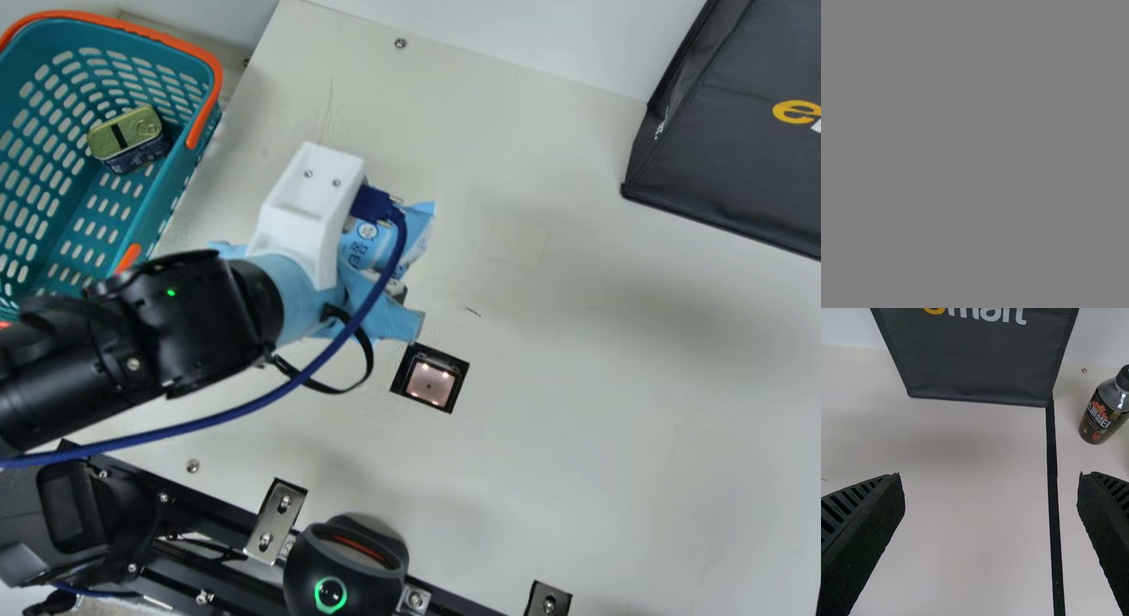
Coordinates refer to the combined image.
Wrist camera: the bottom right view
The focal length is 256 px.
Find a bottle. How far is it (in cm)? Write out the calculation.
Position in the image: (1111, 405)
Edge pixels: (1096, 388), (1128, 418)
Size in pixels = √((1128 - 1096)² + (418 - 388)²) = 44 px
Actual size ≈ 7.4 cm
Distance from the camera = focal length · actual size / size in pixels = 256 · 7.4 / 44 = 43.1 cm
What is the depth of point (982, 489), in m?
0.45
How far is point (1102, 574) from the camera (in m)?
0.41
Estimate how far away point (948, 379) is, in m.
0.48
